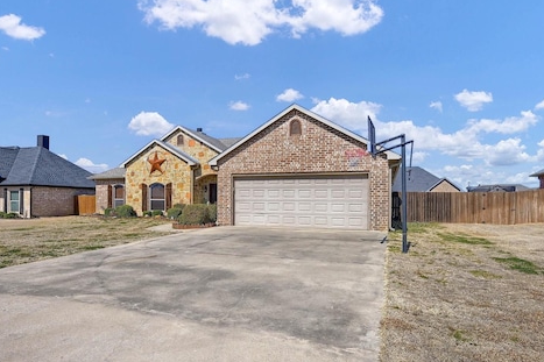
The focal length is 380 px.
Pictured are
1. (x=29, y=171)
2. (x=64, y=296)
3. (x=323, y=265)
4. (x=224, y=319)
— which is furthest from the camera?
(x=29, y=171)

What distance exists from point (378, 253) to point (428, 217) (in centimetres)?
1485

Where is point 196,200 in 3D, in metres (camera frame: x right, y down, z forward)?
(-5.12, 1.36, 24.93)

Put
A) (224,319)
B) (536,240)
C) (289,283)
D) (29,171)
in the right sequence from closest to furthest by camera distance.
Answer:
(224,319)
(289,283)
(536,240)
(29,171)

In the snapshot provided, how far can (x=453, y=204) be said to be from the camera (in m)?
23.2

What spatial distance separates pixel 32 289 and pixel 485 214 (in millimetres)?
23536

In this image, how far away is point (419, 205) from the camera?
23596 mm

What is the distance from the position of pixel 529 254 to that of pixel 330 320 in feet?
28.1

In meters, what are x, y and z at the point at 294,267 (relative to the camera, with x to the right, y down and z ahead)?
(0.45, 1.84, 7.96)

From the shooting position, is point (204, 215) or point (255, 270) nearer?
point (255, 270)

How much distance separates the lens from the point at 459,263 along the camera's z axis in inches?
353

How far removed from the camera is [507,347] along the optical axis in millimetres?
4012

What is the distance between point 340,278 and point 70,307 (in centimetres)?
454

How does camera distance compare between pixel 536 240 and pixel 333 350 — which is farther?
pixel 536 240

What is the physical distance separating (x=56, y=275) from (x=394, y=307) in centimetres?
604

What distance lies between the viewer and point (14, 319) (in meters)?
4.32

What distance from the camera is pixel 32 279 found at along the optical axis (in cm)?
641

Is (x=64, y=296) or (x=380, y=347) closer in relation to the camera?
(x=380, y=347)

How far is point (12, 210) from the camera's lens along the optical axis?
2779 centimetres

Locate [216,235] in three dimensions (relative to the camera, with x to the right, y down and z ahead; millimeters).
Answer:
(-2061, 2018, 13547)

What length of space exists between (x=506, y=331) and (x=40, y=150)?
116 ft

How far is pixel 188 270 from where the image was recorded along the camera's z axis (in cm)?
746

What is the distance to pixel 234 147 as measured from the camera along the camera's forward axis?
17861 millimetres
